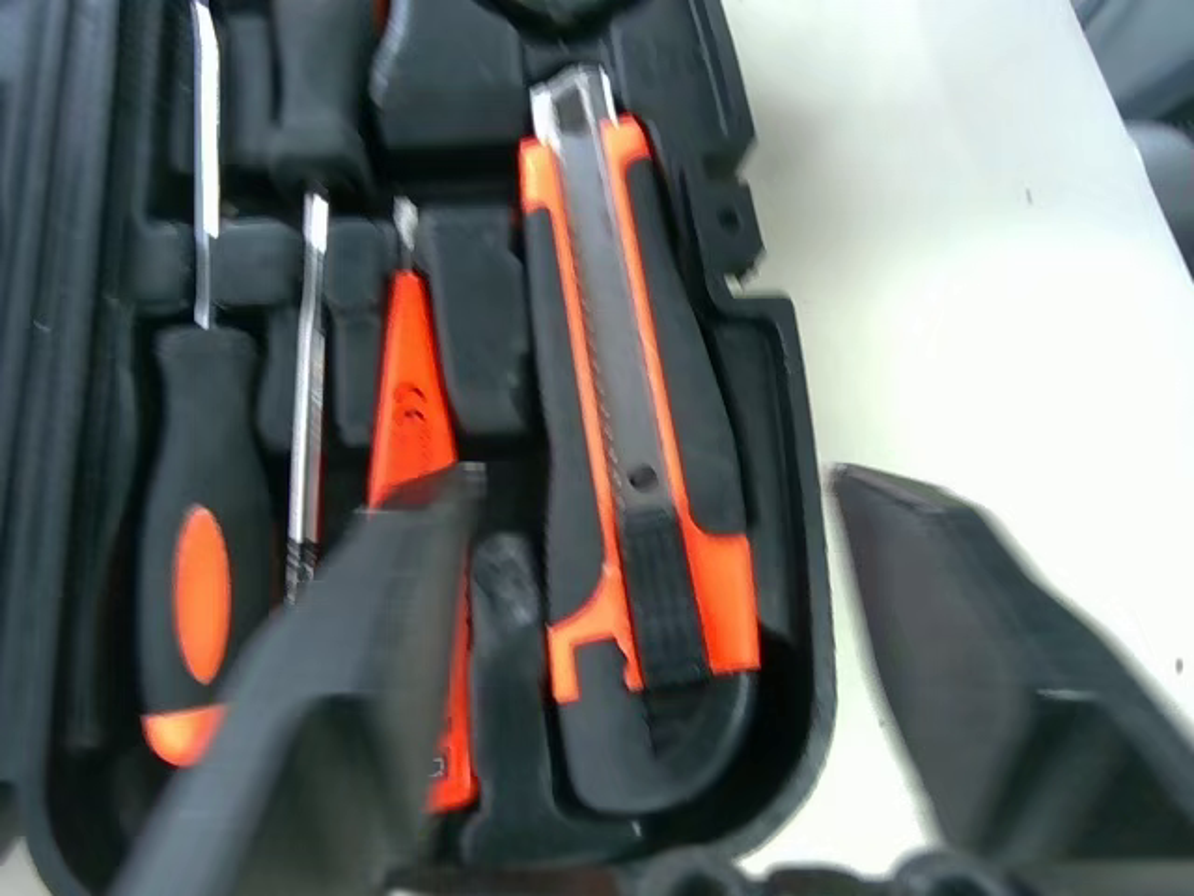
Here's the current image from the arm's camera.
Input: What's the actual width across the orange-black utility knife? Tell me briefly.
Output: Probably around 3.6 cm.
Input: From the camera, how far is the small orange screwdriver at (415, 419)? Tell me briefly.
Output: That's 14.8 cm.
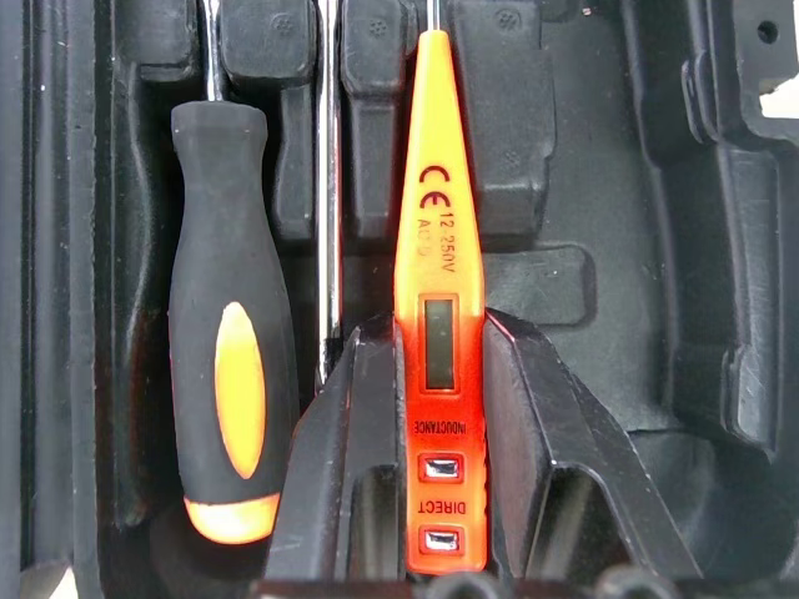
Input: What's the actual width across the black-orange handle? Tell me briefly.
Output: Probably around 2.1 cm.
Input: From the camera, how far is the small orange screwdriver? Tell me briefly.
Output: That's 9.2 cm.
